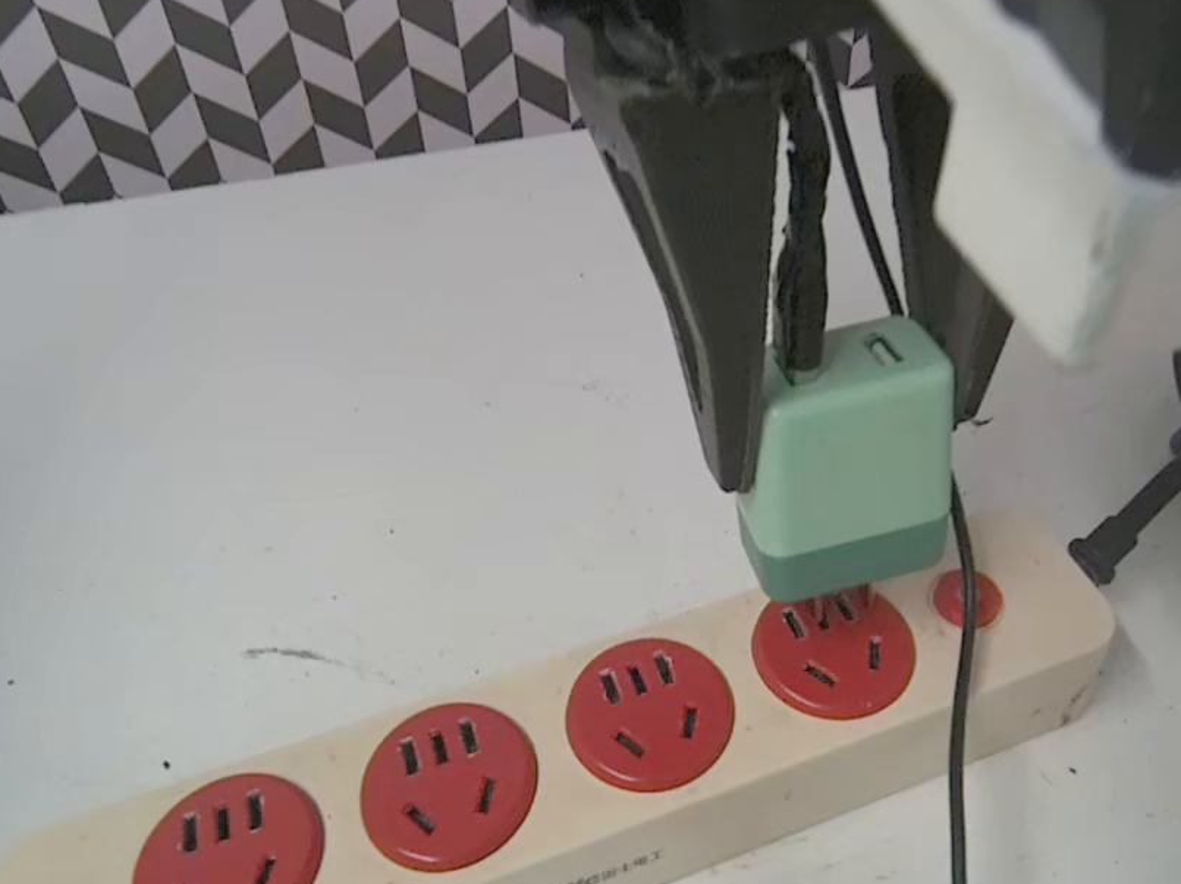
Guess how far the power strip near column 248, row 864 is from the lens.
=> 19.7 centimetres
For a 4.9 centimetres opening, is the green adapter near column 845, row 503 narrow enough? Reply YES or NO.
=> YES
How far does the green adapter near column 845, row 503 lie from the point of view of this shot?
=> 19.5 centimetres
